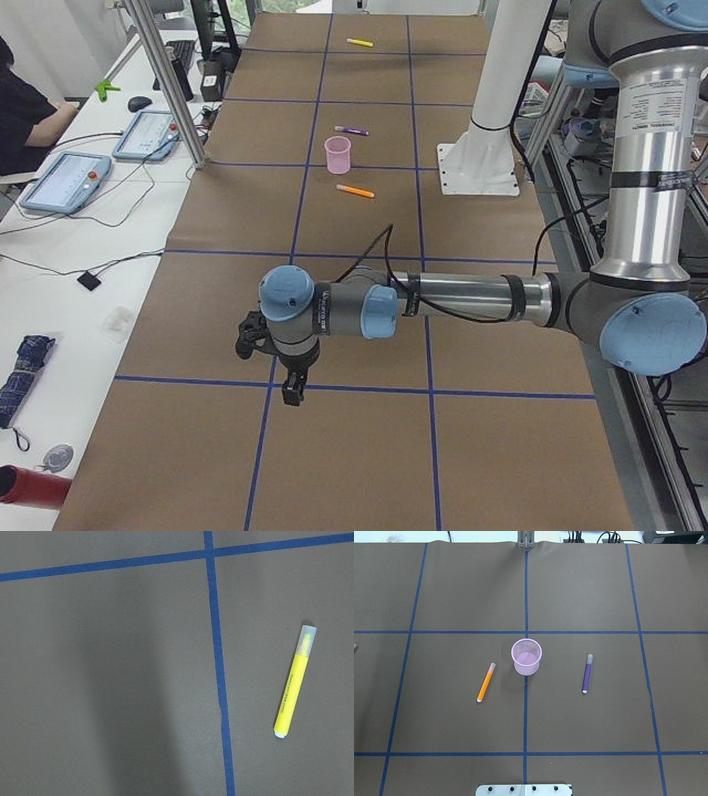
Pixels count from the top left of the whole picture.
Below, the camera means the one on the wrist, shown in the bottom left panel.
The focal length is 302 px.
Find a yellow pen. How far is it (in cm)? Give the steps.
Location: (295, 681)
Opposite edges: (278, 737), (310, 626)
Apparent size = √((310 - 278)² + (737 - 626)²) = 116 px
Actual size ≈ 13.4 cm
Depth = focal length × actual size / apparent size = 302 × 13.4 / 116 = 34.9 cm
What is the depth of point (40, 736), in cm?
38.1
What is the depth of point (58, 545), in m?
0.366
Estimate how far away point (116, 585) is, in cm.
36.5
